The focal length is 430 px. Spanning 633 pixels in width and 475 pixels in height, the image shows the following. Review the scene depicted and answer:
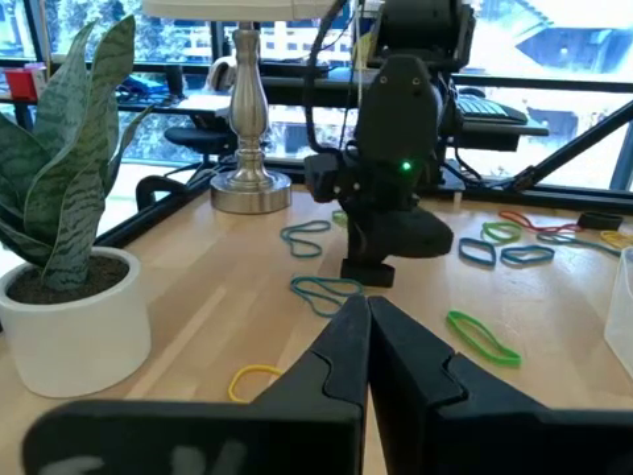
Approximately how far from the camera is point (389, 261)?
50.4 cm

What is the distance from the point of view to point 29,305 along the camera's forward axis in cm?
26.9

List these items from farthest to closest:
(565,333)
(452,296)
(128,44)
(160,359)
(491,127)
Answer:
(491,127) → (452,296) → (565,333) → (160,359) → (128,44)

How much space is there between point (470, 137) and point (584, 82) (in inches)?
98.20

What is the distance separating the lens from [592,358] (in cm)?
35.3

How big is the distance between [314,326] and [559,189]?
0.559 m

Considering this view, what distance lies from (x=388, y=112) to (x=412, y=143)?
2.9 cm

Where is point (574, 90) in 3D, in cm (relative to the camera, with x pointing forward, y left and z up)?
(293.2, -177.4, 101.2)

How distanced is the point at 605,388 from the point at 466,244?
25.7 centimetres

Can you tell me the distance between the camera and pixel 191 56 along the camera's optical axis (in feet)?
9.402

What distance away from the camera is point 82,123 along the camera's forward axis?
243 mm

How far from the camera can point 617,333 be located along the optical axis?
358 mm

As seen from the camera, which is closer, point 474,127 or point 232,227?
point 232,227

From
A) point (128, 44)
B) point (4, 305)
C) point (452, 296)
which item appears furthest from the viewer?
point (452, 296)

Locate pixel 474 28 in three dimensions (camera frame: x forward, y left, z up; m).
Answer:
(0.362, -0.133, 0.177)

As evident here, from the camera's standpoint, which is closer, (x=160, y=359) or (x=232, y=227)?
(x=160, y=359)

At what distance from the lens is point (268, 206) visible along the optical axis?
63.3 cm

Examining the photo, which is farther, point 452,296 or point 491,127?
point 491,127

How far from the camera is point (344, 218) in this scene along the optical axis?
0.621 metres

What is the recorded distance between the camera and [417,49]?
36.8 cm

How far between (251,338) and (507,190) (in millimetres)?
533

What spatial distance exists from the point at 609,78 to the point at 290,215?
10.473ft

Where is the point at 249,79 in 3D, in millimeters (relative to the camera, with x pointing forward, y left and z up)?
(594, 93, 219)
